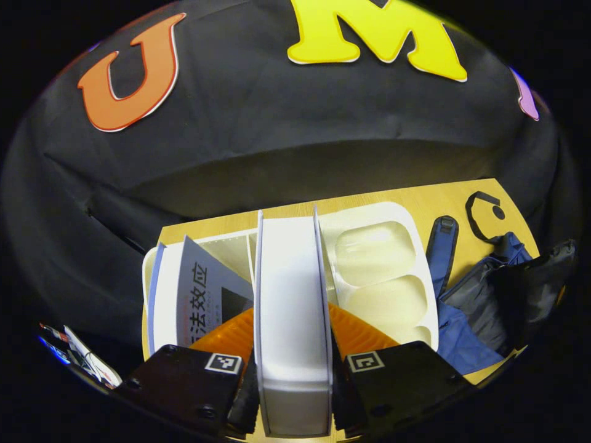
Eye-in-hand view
pixel <234, 191> distance from viewpoint (millimetres)	411
pixel <180, 158> distance from viewpoint (millimetres)	318
pixel <186, 274> distance from viewpoint (millimetres)	130
